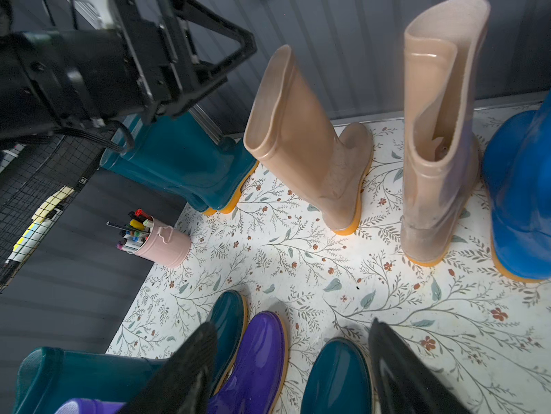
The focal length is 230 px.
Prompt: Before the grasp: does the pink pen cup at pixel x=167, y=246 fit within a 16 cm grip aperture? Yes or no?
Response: Yes

